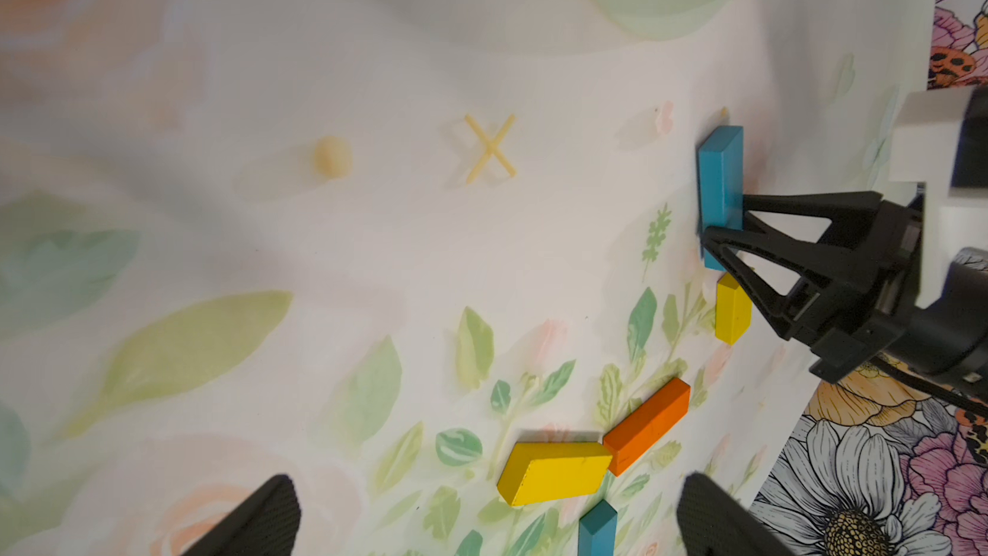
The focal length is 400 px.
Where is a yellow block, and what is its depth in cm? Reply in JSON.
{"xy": [551, 470], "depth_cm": 23.9}
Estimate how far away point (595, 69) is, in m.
0.178
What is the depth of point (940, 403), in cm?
62.1
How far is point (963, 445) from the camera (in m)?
0.593
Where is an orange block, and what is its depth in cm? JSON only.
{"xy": [646, 426], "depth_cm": 29.4}
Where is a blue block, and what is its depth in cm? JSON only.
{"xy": [721, 152], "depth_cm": 23.5}
